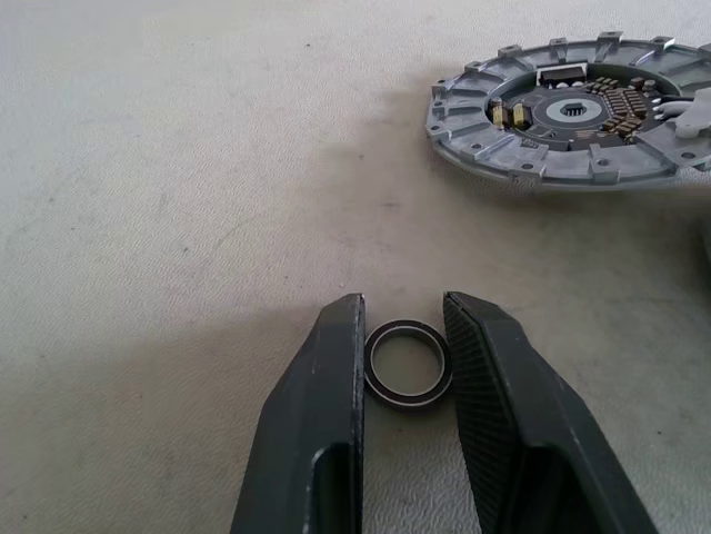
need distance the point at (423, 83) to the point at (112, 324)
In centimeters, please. 13.2 cm
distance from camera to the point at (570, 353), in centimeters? 9.6 cm
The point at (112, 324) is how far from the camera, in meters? 0.103 m
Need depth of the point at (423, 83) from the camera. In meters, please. 0.164 m
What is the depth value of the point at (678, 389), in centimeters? 9.1 cm
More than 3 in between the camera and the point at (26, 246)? yes
